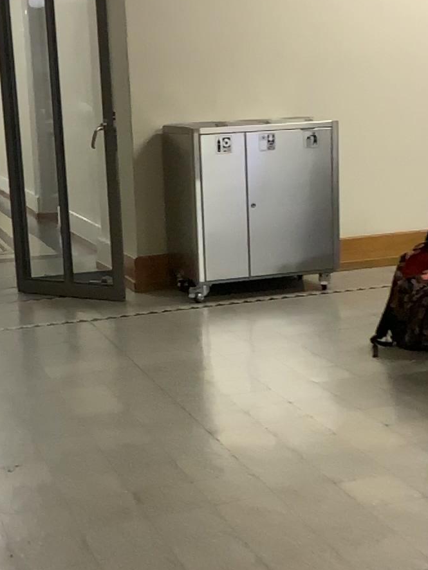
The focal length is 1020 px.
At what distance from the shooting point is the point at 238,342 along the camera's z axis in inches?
193

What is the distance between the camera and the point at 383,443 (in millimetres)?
3485

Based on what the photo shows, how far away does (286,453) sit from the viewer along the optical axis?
3.43 m

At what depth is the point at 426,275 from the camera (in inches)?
182

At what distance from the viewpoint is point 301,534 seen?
281 cm

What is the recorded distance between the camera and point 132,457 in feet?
11.3

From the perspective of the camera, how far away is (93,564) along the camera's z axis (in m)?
2.68
